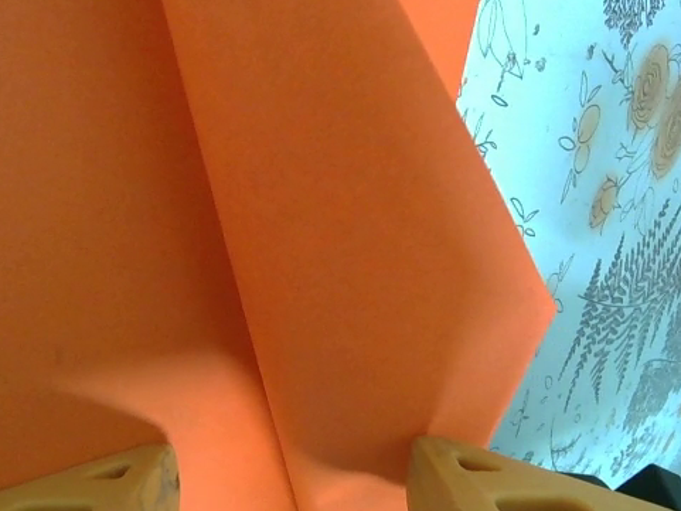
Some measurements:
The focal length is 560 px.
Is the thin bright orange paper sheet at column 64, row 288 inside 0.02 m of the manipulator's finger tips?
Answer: Nope.
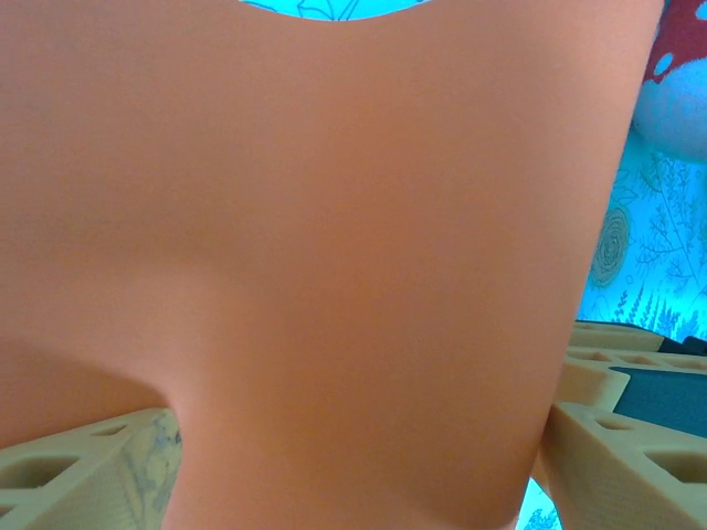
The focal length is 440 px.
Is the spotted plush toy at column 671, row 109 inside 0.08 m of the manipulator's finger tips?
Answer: Nope.
